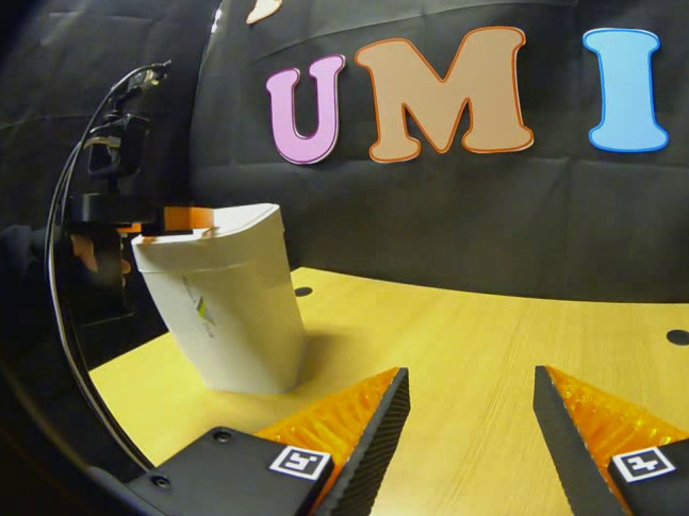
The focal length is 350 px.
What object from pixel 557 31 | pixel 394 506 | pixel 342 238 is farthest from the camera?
pixel 342 238

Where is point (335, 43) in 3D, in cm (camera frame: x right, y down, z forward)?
(-7.1, -56.7, 69.8)

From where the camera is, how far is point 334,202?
2.834ft

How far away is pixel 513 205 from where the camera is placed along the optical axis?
58.7cm

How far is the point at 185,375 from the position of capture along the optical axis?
0.56 m

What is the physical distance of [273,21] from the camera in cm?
77.6

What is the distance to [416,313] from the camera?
2.205ft

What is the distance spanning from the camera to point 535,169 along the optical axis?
0.54m

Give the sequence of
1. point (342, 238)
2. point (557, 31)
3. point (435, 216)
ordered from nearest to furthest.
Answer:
point (557, 31) → point (435, 216) → point (342, 238)

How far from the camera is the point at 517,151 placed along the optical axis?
1.782ft

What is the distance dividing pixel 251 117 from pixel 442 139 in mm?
573

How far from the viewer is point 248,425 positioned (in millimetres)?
424

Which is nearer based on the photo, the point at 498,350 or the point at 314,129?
the point at 498,350

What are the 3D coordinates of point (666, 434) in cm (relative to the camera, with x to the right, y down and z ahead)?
(8.6, 6.4, 5.7)

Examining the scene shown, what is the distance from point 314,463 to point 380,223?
2.449ft

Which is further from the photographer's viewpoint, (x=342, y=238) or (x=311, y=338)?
(x=342, y=238)

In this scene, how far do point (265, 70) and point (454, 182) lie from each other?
0.66 meters

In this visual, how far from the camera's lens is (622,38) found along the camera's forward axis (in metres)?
0.34

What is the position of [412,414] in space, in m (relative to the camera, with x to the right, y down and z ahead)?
(0.071, 0.225, 0.401)

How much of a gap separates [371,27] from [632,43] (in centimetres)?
54.2

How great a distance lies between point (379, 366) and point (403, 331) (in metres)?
0.12

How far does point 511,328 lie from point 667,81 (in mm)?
573

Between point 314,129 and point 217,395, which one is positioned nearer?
point 217,395
